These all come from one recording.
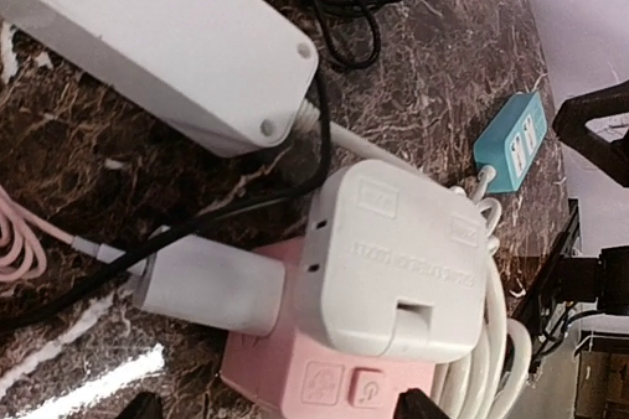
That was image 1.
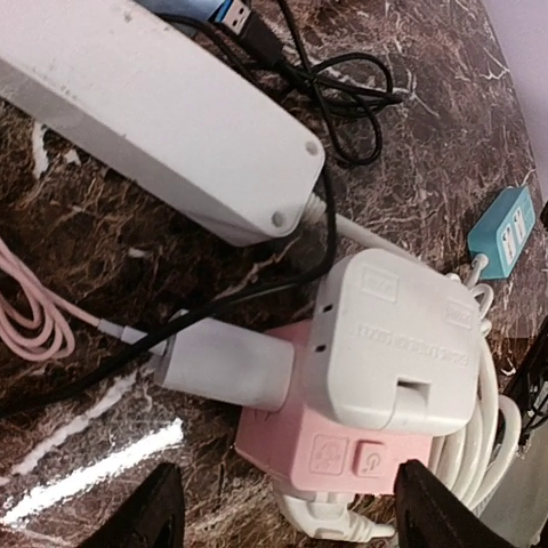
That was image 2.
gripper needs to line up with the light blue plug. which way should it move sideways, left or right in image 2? right
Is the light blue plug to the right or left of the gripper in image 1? right
